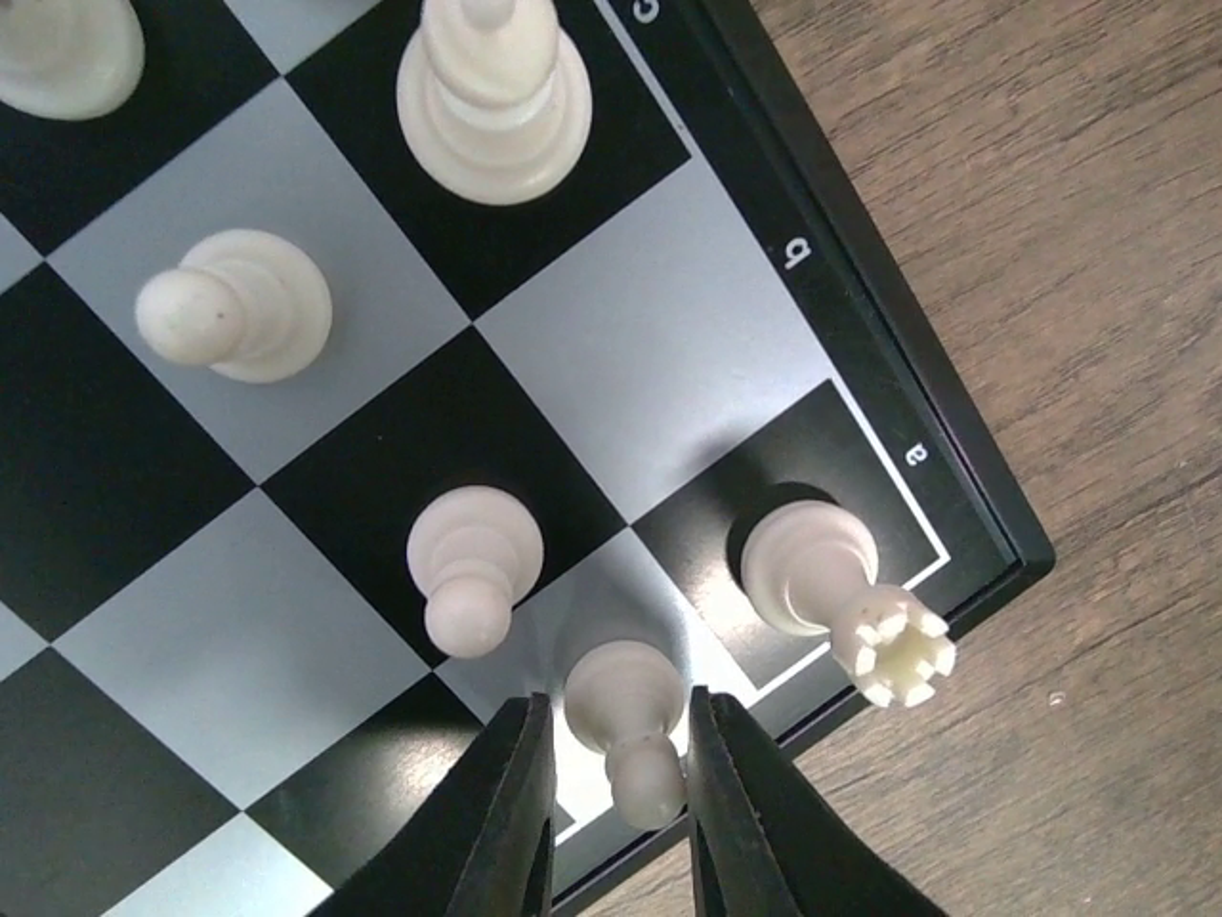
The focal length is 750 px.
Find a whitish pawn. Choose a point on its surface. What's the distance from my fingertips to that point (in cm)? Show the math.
Where the fingertips would meet: at (623, 737), depth ~ 9.5 cm
Whitish pawn: at (625, 696), depth ~ 9.2 cm
Forward = object depth - fingertip depth = 9.2 - 9.5 = -0.3 cm
Right of the fingertips ~ 0.0 cm
Down from the fingertips ~ -0.6 cm
Distance = sqrt(forward**2 + right**2 + down**2) = sqrt((-0.3)**2 + 0.0**2 + (-0.6)**2) = 0.7 cm
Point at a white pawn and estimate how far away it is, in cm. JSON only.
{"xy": [239, 310], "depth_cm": 6.4}
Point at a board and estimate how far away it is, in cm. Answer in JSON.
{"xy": [663, 348], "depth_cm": 9.1}
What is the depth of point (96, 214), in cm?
7.8
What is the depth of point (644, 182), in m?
0.09
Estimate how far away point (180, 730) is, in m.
0.09
